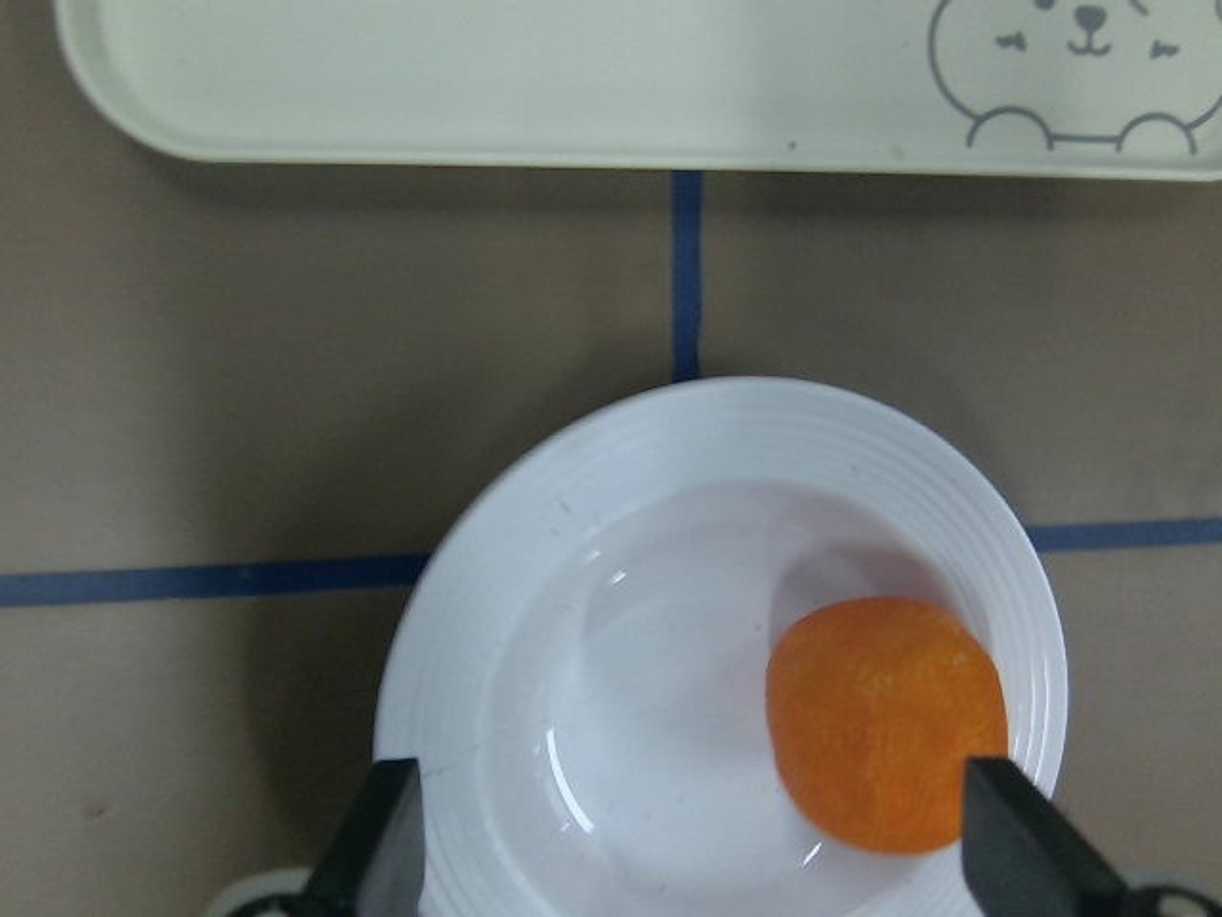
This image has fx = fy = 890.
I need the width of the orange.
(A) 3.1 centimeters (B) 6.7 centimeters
B
